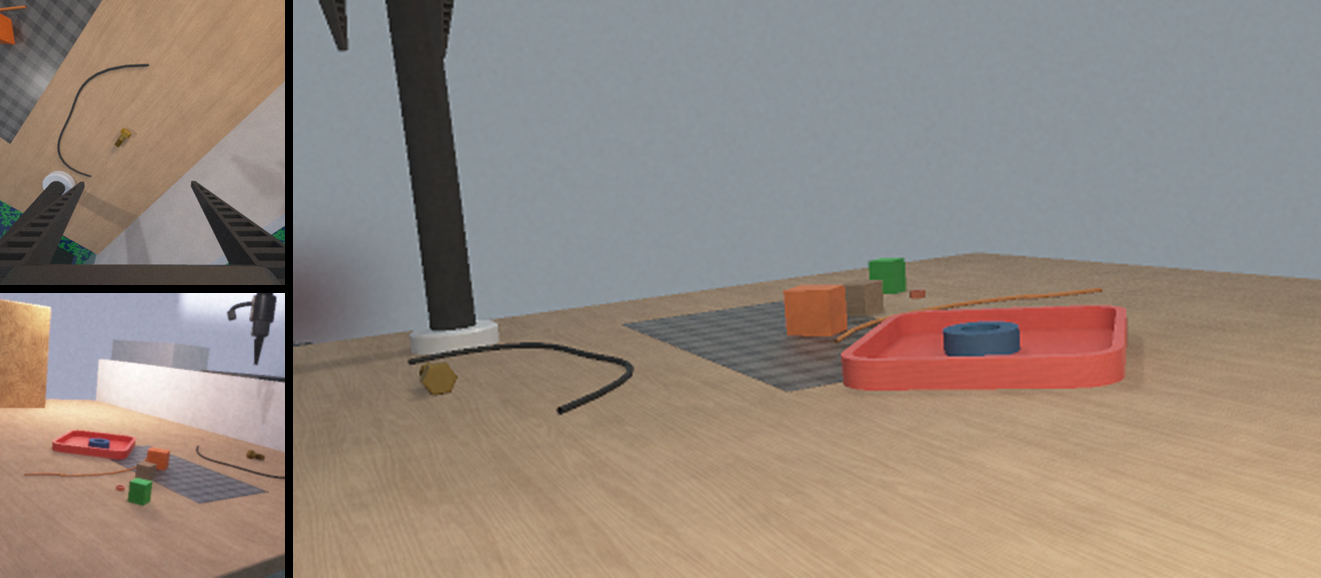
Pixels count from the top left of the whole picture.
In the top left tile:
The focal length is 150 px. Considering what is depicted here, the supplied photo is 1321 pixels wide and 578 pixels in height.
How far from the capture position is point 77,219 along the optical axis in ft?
1.633

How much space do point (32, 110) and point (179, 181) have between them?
0.449 m

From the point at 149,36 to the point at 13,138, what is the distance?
1.445 feet

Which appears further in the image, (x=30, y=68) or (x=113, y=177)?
(x=113, y=177)

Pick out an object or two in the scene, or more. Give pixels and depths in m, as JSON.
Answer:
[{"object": "bolt", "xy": [122, 137], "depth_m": 0.390}]

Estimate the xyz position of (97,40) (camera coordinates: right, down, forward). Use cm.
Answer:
(-10.3, -23.0, 33.5)

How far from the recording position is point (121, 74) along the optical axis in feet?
1.181

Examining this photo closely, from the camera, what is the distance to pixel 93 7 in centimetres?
31.5

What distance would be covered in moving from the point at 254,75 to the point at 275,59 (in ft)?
0.172

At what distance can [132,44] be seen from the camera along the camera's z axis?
34.1 centimetres

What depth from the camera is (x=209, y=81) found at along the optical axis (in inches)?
14.79

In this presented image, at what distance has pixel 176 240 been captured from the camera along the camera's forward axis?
0.329 metres

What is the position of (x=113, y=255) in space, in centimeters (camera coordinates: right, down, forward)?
(-9.3, 35.9, 47.2)

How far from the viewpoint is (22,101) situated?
0.368 metres

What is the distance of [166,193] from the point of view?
1.523 ft

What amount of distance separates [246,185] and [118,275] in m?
0.313

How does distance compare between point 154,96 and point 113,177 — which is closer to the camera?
point 154,96
